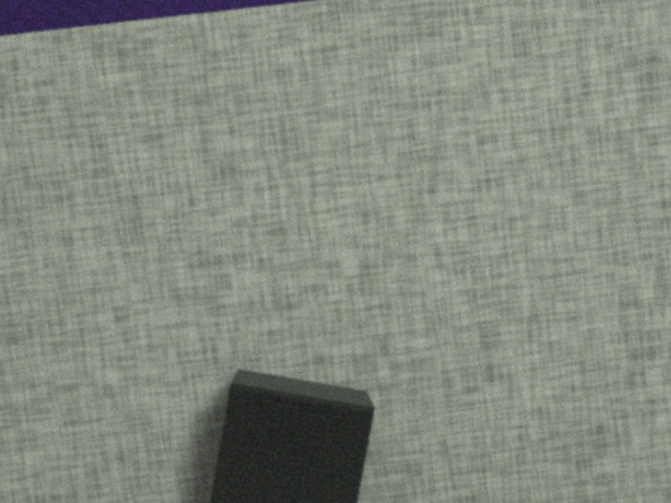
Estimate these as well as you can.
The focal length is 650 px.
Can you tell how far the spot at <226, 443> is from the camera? Approximately 20.1 cm
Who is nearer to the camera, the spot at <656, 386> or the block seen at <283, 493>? The block seen at <283, 493>
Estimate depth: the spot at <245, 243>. Approximately 22.9 cm
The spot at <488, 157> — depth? Approximately 23.4 cm
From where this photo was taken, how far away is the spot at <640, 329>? Approximately 23.7 cm
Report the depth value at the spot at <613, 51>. Approximately 23.6 cm
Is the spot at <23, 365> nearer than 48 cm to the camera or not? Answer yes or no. Yes
